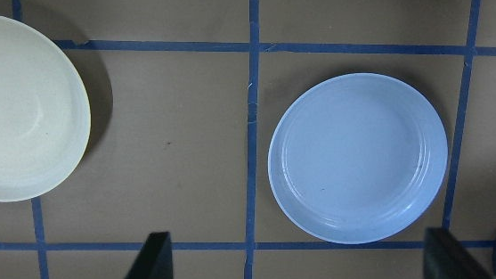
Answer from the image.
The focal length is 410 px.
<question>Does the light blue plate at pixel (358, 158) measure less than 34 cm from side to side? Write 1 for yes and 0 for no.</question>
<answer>1</answer>
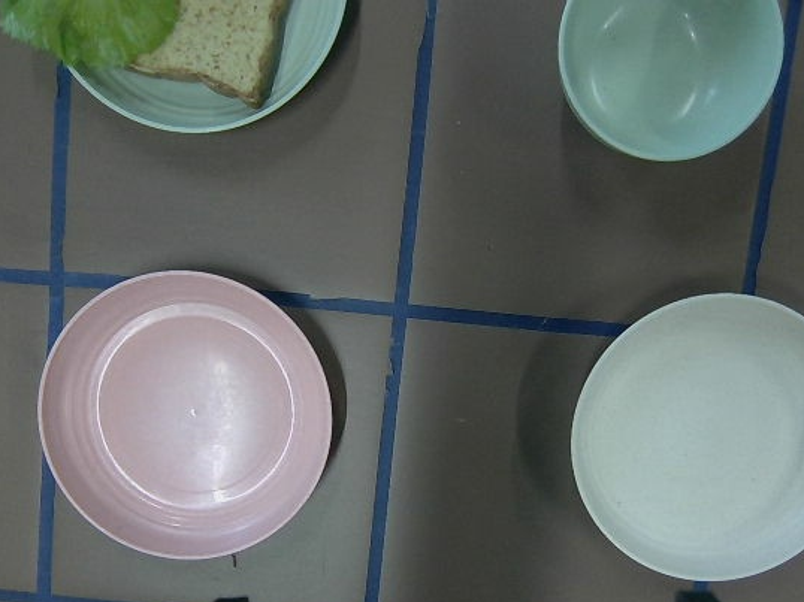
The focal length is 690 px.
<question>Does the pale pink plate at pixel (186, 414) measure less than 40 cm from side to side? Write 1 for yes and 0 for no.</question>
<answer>1</answer>
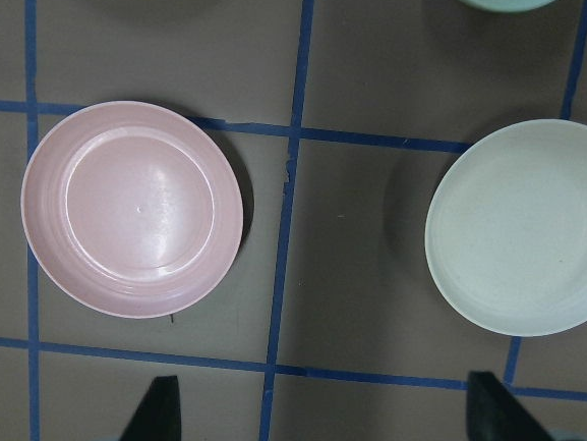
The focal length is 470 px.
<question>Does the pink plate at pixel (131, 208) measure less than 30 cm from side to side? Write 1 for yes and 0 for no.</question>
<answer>1</answer>
